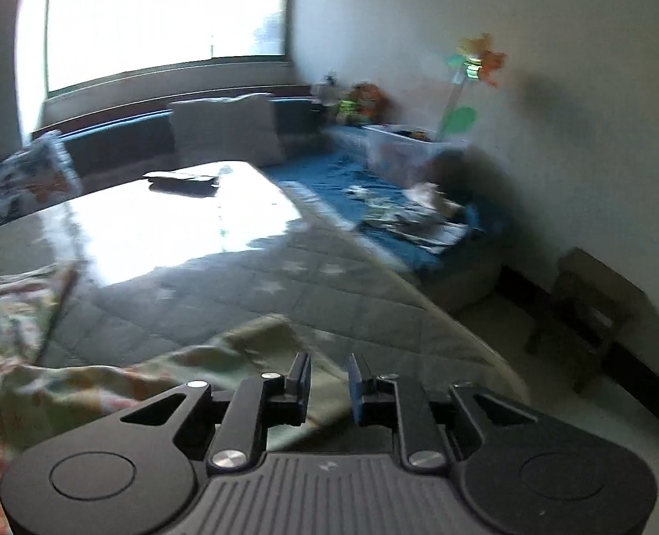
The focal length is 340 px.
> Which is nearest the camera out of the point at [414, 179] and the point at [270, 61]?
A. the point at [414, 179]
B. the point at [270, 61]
A
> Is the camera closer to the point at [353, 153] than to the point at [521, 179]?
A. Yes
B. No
B
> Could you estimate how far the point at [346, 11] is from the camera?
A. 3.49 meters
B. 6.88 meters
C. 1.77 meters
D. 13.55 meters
C
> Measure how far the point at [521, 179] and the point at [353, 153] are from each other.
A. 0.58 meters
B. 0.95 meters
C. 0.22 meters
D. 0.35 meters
B
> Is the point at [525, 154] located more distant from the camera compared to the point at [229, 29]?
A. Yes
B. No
B
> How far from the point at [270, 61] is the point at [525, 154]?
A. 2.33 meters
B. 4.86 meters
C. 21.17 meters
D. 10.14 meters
A
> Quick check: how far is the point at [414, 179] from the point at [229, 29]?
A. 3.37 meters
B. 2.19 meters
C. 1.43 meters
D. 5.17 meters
B
